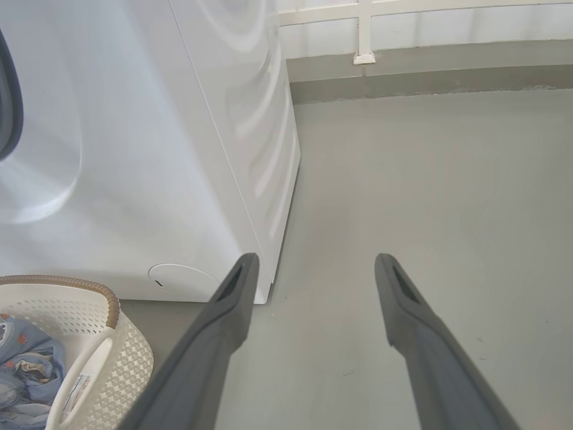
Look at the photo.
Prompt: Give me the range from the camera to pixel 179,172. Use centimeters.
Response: Approx. 27.1 cm.

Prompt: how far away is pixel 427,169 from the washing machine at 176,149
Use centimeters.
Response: Approx. 56.6 cm.

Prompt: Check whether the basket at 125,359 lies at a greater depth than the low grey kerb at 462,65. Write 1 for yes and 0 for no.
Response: 0

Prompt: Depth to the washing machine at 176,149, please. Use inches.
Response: Approx. 9.9 in.

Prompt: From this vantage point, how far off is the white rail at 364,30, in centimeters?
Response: Approx. 89.0 cm.

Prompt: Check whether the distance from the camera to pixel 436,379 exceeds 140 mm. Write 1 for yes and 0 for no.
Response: 0

